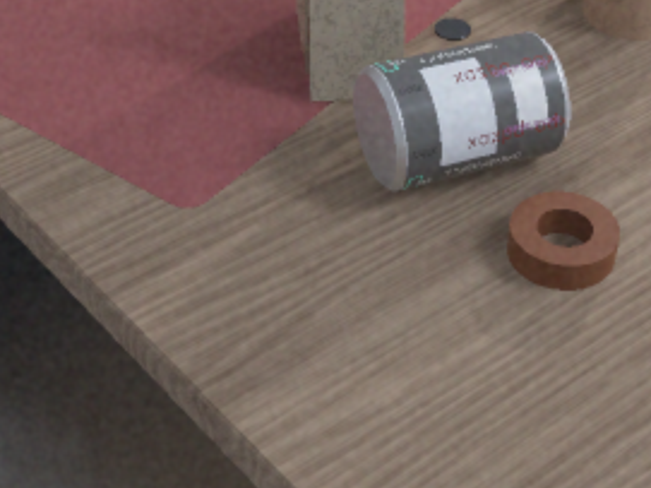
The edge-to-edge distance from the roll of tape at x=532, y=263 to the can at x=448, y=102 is 3.1 cm.
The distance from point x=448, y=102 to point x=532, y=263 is 10.2 cm.
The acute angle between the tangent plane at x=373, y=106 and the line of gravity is 1°.
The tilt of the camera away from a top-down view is 47°.
